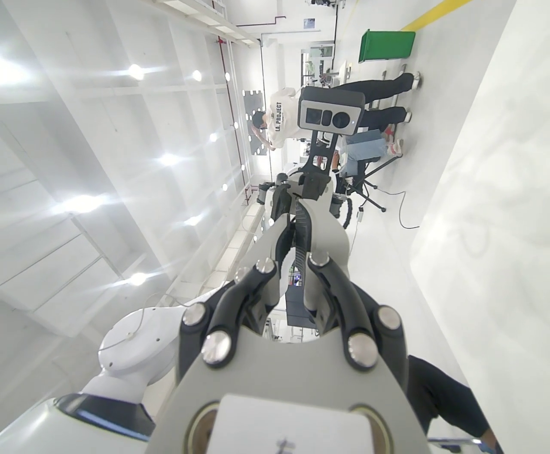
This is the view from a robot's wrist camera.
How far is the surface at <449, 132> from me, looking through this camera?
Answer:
4.3 feet
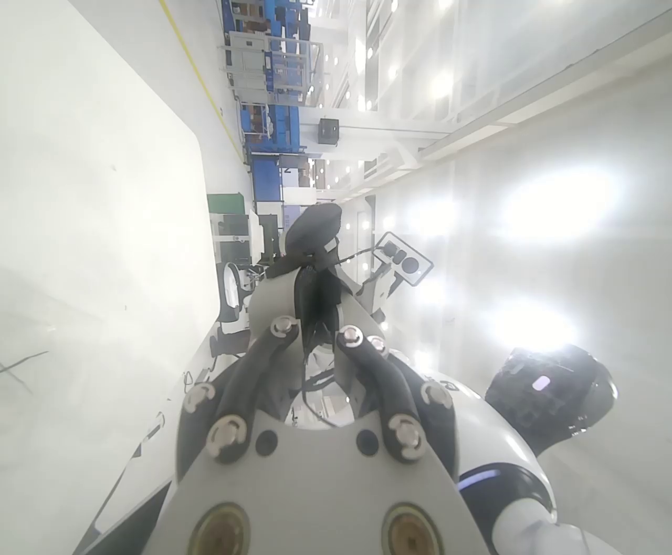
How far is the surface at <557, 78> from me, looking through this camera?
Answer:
10.5 feet
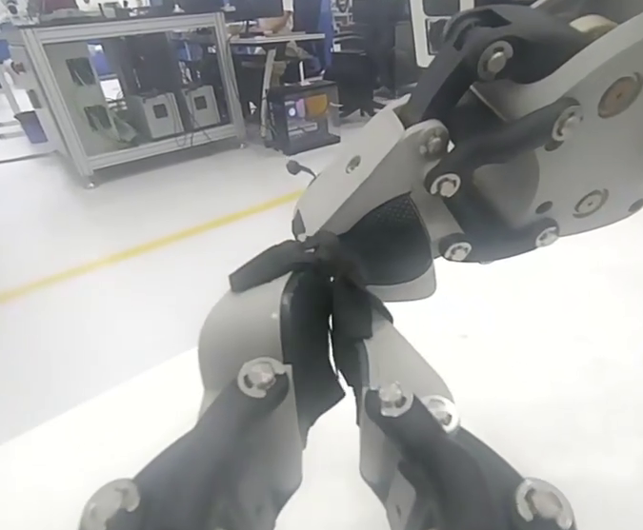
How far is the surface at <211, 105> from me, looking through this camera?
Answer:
10.0 feet
